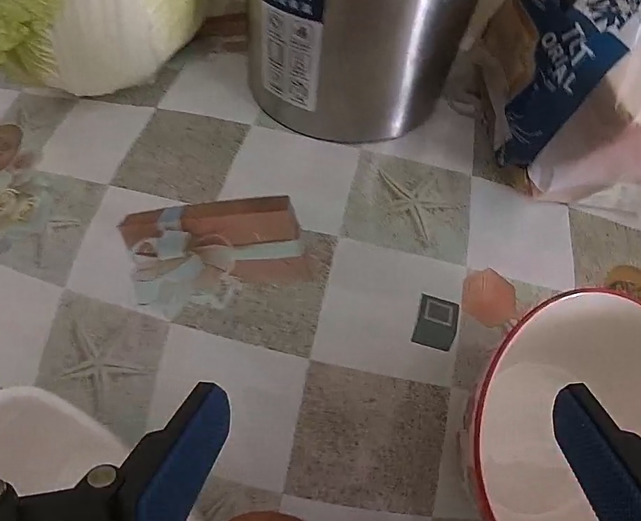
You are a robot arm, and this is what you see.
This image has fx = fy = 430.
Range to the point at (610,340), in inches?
5.8 in.

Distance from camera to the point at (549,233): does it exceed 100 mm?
Yes.

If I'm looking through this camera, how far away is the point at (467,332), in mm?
195 mm.

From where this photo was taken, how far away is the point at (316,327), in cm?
19.3 cm.

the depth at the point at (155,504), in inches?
2.8 in.

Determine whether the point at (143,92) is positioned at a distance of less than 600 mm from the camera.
Yes.

